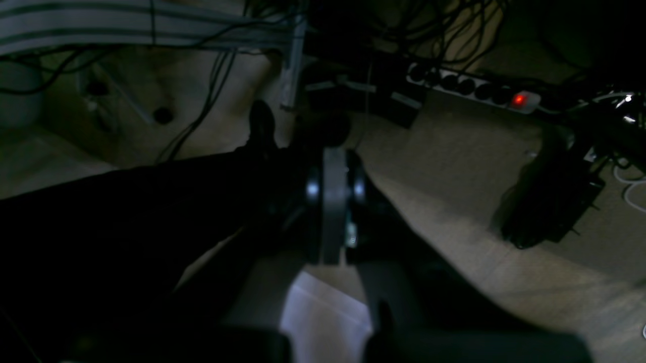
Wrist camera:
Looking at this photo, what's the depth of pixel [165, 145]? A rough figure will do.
1380 mm or so.
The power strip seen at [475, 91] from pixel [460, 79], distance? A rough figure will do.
Straight line: 45 mm.
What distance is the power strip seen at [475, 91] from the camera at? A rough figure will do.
Looks like 676 mm.
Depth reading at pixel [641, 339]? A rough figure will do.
Around 839 mm.
